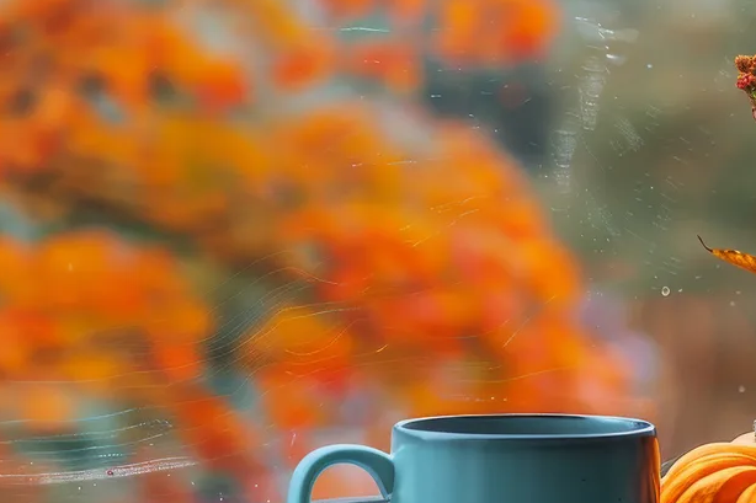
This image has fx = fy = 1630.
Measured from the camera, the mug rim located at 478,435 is 49.5 cm away.
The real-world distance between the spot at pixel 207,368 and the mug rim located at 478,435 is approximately 14.8 cm.
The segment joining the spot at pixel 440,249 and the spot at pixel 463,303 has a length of 2.3 cm.
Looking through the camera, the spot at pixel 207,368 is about 60.1 cm away.
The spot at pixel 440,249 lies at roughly 63.4 cm from the camera.
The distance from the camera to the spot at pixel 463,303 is 63.9 cm.
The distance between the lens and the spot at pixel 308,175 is 61.5 cm.
